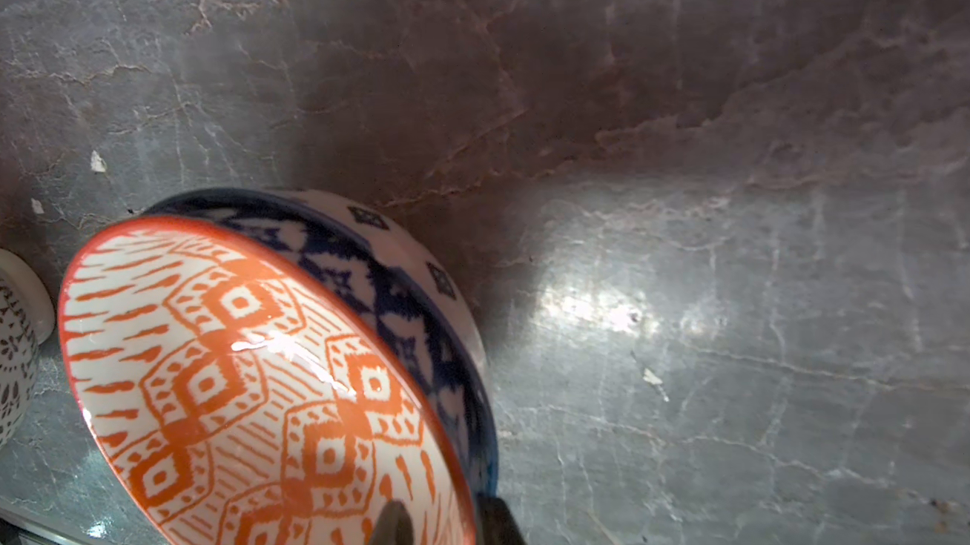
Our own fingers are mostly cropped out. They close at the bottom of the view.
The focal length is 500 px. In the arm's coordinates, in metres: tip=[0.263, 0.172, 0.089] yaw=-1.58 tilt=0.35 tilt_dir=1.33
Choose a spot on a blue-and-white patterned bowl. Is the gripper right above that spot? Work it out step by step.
Blue-and-white patterned bowl: pixel (270, 219)
Going straight down, the gripper lands at: (520, 319)
Error right in the image: about -0.037 m
Error up in the image: about 0.051 m
Image right, in the arm's axes = (cos(yaw), sin(yaw)) = (cos(-1.58), sin(-1.58)) = (-0.009, -1.000)
Image up, in the arm's axes = (-sin(yaw), cos(yaw)) = (1.000, -0.009)
Move = error right * image right + error up * image up = -0.037 * (-0.009, -1.000) + 0.051 * (1.000, -0.009) = (0.051, 0.037) m
Target = tip + move = (0.263, 0.172) + (0.051, 0.037) = (0.314, 0.209) m
Length of the move = sqrt(0.051^2 + 0.037^2) = 0.063 m
Lined up (within 0.02 m)? 0.063 >= 0.02, so no
